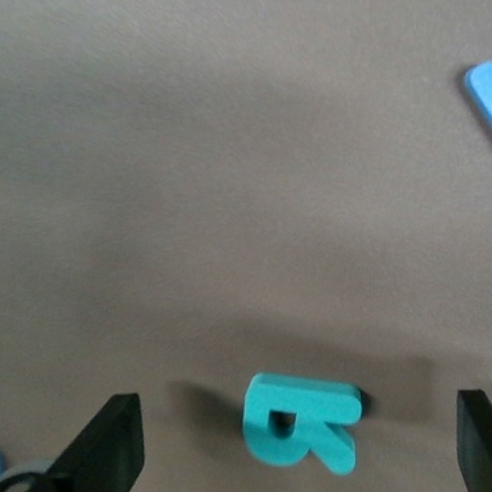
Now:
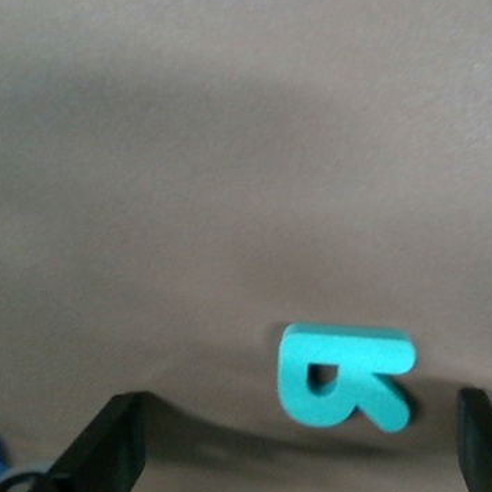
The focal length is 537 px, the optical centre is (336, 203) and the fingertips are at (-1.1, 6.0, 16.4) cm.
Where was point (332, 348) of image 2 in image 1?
[291, 398]
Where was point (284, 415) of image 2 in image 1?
[247, 453]
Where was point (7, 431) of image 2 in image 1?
[9, 450]
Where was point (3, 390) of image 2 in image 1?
[6, 411]
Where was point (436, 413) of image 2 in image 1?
[380, 459]
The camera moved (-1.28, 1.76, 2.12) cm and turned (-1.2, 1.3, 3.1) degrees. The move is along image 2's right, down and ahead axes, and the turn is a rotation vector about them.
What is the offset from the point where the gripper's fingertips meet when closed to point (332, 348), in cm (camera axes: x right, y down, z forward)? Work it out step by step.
Same point in image 1: (291, 398)
Lens distortion: small
Corrected for the turn = (291, 398) rotated by (1.2, -1.3, -3.1) degrees = (289, 388)
Disparity in x = 289 - 332 = -43 px
Pixels from centre = 289 - 336 = -47 px
Depth = (focal length * move right - pixels from centre * move ahead) / disparity = (537 * (-1.28) - (-47) * 2.12) / (-43) = (-687.36 - (-99.64)) / (-43) = -587.72 / (-43) = 13.7 cm
Right of the camera = (x - centre x) * depth / focal length = (332 - 336) * 13.7 / 537 = -0.1 cm
Down from the camera = (y - centre y) * depth / focal length = (348 - 203) * 13.7 / 537 = 3.7 cm
From the fingertips = (right, down, depth) - fingertips = (-0.1, 3.7, 13.7) - (-1.1, 6.0, 16.4) = (1.0, -2.3, -2.7) cm
If I closed now, would that point be between the fingertips? no
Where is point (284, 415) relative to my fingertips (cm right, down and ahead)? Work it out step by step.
Same point in image 1: (247, 453)
Lens distortion: small
Corrected for the turn = (247, 453) rotated by (1.2, -1.3, -3.1) degrees = (249, 445)
Disparity in x = 249 - 284 = -35 px
Pixels from centre = 249 - 336 = -87 px
Depth = (focal length * move right - pixels from centre * move ahead) / disparity = (537 * (-1.28) - (-87) * 2.12) / (-35) = (-687.36 - (-184.44)) / (-35) = -502.92 / (-35) = 14.4 cm
Right of the camera = (x - centre x) * depth / focal length = (284 - 336) * 14.4 / 537 = -1.4 cm
Down from the camera = (y - centre y) * depth / focal length = (415 - 203) * 14.4 / 537 = 5.7 cm
From the fingertips = (right, down, depth) - fingertips = (-1.4, 5.7, 14.4) - (-1.1, 6.0, 16.4) = (-0.3, -0.3, -2.0) cm
If I closed now, would that point be between the fingertips? yes
